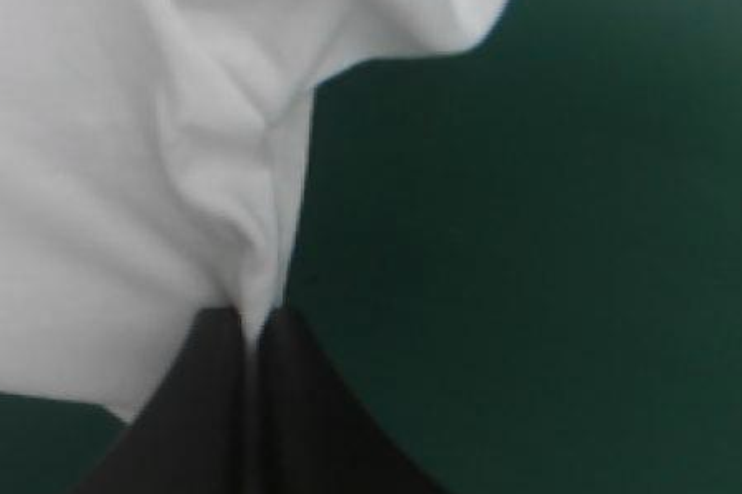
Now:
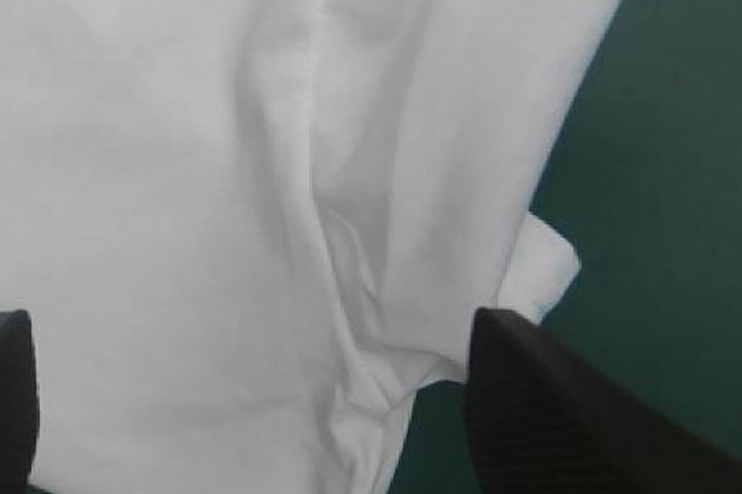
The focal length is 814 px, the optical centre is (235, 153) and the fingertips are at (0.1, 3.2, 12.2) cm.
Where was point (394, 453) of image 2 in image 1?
[291, 204]
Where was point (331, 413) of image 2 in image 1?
[167, 155]
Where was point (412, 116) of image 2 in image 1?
out of view
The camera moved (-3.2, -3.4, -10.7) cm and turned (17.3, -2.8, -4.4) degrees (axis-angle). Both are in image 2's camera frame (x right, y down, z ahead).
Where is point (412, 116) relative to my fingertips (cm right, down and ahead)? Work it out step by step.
In image 1: out of view, so can't triangulate
Depth by eye ~ 18.2 cm
Right of the camera = (x - centre x) * depth / focal length = (412 - 235) * 18.2 / 814 = 4.0 cm
Down from the camera = (y - centre y) * depth / focal length = (116 - 153) * 18.2 / 814 = -0.8 cm
Offset = (right, down, depth) - fingertips = (4.0, -0.8, 18.2) - (0.1, 3.2, 12.2) = (3.9, -4.0, 6.0) cm
Between the fingers? no
